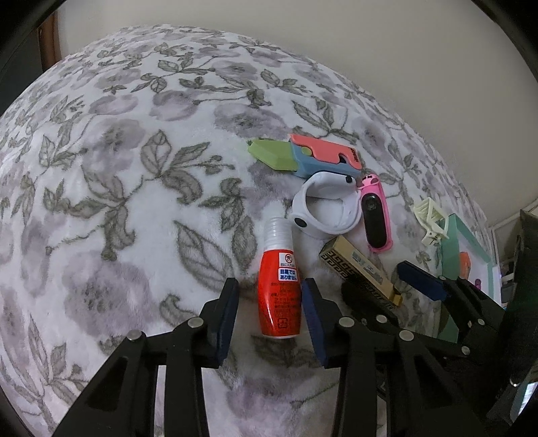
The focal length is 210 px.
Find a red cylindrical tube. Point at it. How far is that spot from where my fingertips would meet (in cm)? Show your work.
Where the fingertips would meet: at (267, 285), depth ≈ 13.1 cm
Red cylindrical tube: at (279, 285), depth ≈ 11.6 cm
Forward = object depth - fingertip depth = 11.6 - 13.1 = -1.5 cm
Right of the fingertips ≈ 0.7 cm
Down from the fingertips ≈ -0.3 cm
Total distance = √(forward² + right² + down²) = √((-1.5)² + 0.7² + (-0.3)²) = 1.7 cm
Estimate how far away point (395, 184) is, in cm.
21.9
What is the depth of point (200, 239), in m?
0.13
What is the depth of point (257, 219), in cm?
14.8
